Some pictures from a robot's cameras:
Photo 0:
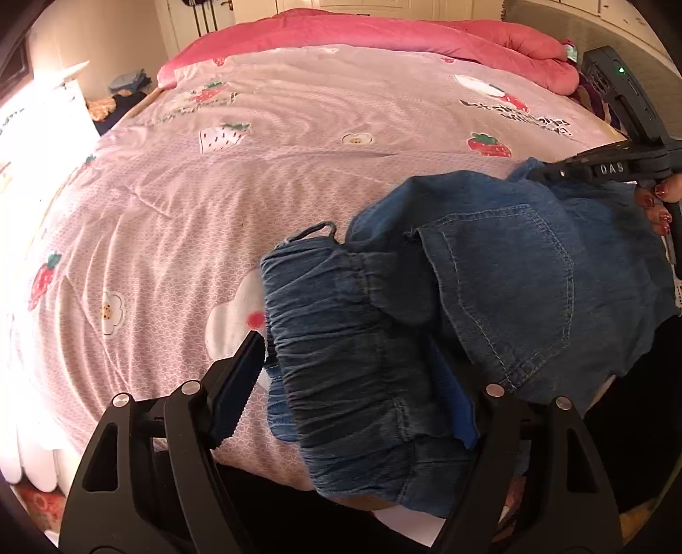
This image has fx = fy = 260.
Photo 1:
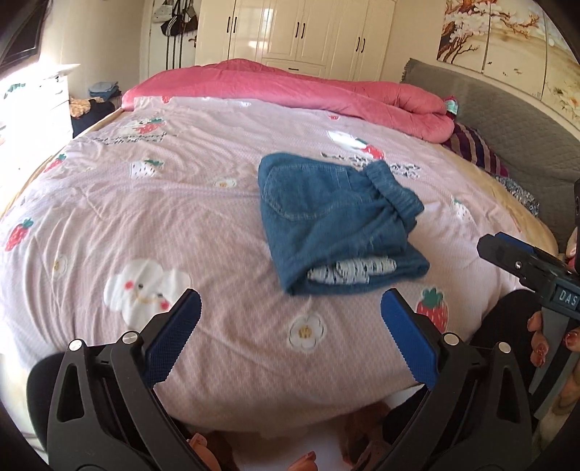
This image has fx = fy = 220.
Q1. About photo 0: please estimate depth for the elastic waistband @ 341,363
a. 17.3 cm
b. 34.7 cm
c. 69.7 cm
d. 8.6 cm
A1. d

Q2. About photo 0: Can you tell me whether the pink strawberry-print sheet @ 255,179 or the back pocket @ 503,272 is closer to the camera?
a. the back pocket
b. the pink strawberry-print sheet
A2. a

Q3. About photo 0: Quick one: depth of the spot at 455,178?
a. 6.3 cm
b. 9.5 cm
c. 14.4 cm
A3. c

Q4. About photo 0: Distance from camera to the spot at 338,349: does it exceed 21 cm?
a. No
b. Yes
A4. a

